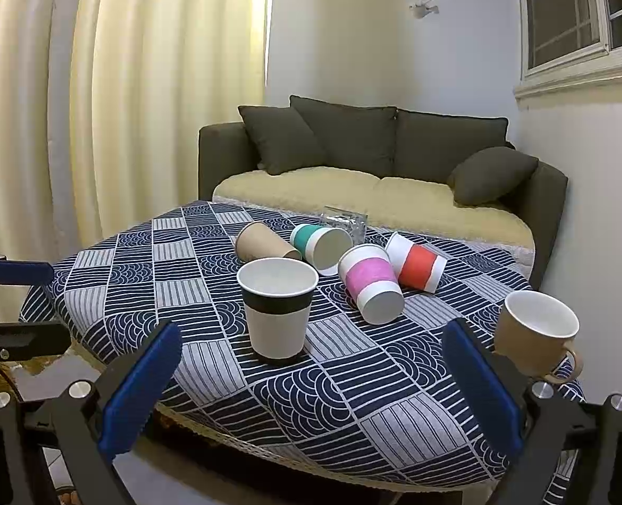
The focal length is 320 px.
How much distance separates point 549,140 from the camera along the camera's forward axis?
3.036 feet

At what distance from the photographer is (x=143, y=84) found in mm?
987

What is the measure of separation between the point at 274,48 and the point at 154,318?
1.746 metres

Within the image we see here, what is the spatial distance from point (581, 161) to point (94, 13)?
5.161 ft

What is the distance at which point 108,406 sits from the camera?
6.4 centimetres

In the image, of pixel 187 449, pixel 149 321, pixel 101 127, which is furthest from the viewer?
pixel 101 127

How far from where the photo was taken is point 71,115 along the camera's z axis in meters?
0.723

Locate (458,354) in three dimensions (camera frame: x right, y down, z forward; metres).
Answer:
(0.050, 0.035, 0.099)

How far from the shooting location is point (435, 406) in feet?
0.858

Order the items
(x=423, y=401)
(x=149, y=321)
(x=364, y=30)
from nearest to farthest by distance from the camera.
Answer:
(x=423, y=401), (x=149, y=321), (x=364, y=30)

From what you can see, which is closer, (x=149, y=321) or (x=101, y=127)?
(x=149, y=321)

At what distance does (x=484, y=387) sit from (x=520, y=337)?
0.260 m

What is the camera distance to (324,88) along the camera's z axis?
1.559 metres

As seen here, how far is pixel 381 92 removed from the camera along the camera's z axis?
1.470 metres

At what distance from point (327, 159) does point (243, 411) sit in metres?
1.307

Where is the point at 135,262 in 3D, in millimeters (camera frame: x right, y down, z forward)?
(-295, 20, 489)

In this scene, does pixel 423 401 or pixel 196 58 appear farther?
pixel 196 58

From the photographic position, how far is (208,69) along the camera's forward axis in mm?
1322

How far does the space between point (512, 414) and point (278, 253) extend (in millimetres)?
406

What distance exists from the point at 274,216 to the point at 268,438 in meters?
0.523

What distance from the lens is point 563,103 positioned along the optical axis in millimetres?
777

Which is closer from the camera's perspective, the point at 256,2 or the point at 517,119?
the point at 517,119

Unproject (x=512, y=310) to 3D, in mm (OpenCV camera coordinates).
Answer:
(230, 70, 315)
